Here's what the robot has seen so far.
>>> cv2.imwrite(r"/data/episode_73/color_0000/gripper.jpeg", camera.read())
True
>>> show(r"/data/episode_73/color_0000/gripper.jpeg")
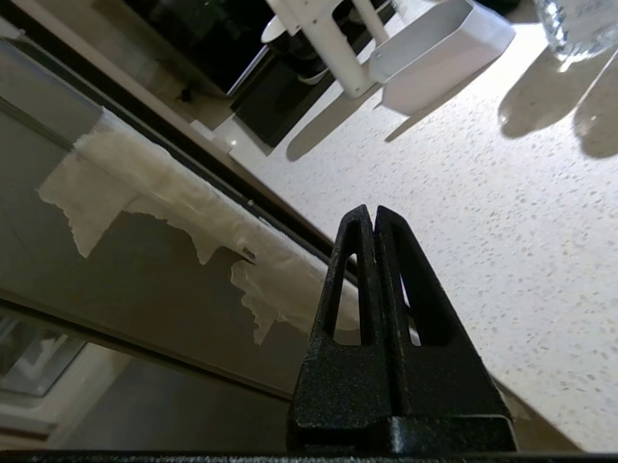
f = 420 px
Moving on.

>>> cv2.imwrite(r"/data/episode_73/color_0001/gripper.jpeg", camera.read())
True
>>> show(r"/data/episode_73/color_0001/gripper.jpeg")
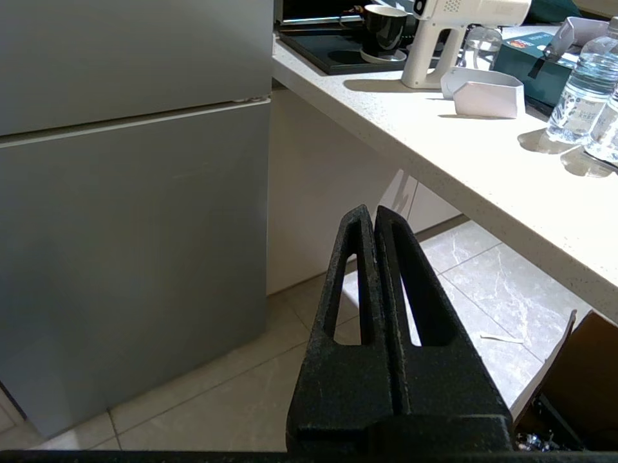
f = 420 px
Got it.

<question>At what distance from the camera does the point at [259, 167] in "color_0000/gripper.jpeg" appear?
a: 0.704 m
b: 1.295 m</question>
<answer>a</answer>
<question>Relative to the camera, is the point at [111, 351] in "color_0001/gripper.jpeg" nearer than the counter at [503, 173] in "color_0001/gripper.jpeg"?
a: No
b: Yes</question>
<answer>a</answer>
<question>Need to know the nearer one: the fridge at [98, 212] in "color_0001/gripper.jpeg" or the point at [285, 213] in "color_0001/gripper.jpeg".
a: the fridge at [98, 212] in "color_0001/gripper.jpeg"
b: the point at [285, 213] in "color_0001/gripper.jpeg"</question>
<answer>a</answer>
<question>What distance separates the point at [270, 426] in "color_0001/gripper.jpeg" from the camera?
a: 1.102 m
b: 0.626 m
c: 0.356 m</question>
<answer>a</answer>
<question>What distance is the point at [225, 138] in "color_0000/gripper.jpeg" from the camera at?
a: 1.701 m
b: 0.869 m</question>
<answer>b</answer>
